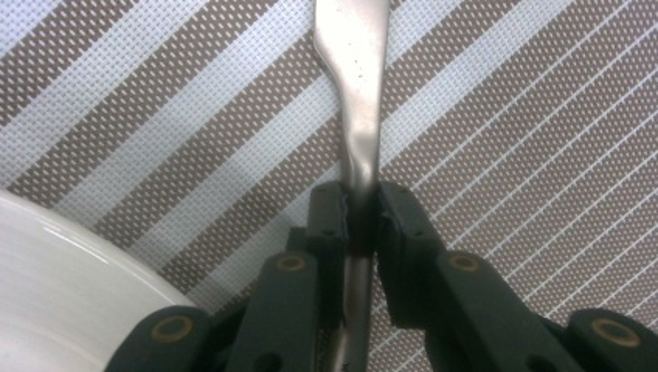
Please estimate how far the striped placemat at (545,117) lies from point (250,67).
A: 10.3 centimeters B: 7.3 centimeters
A
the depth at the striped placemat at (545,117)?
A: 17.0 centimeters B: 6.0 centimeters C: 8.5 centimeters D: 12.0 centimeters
D
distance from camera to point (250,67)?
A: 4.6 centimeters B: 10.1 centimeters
B
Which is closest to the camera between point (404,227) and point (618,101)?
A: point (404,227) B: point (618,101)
A
